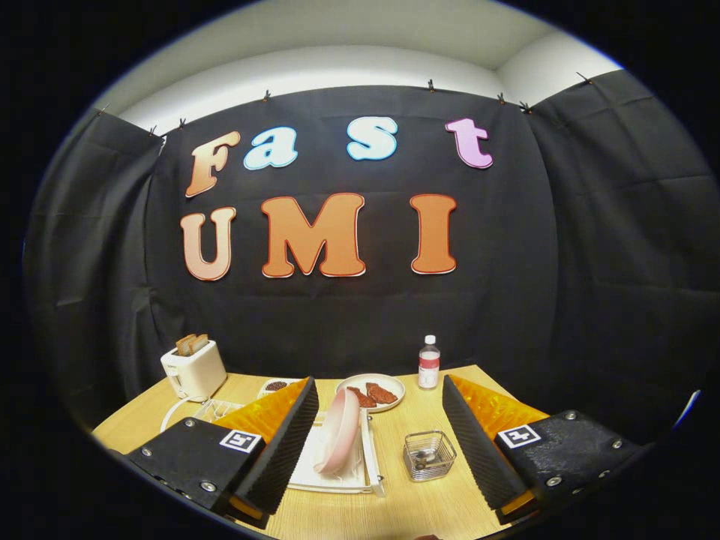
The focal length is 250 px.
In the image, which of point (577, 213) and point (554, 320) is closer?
point (577, 213)

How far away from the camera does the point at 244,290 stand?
0.782 m

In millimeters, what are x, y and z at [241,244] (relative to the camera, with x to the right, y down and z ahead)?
(-413, -106, 779)

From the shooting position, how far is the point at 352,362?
769 millimetres

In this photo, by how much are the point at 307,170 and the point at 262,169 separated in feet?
0.582

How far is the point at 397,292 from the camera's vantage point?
762 millimetres

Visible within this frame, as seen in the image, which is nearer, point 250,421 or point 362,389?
point 250,421

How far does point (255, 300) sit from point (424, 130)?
3.029ft

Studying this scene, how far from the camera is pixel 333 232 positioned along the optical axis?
2.489ft

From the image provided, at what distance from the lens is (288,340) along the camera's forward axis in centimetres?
77.7

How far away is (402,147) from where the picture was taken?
75.6 cm

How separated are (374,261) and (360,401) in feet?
1.558

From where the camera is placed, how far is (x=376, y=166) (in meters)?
0.760

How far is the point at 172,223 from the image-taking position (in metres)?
0.791

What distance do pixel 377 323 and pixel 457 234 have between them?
42.7 centimetres

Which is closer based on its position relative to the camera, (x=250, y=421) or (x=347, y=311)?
(x=250, y=421)

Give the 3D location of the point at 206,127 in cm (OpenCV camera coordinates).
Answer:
(-73.8, -77.9, 78.4)

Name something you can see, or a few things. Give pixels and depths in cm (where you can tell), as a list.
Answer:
- round dish (391, 385): 62.5 cm
- water bottle (428, 362)
- white toaster (193, 370): 49.0 cm
- white dish rack (370, 459): 27.5 cm
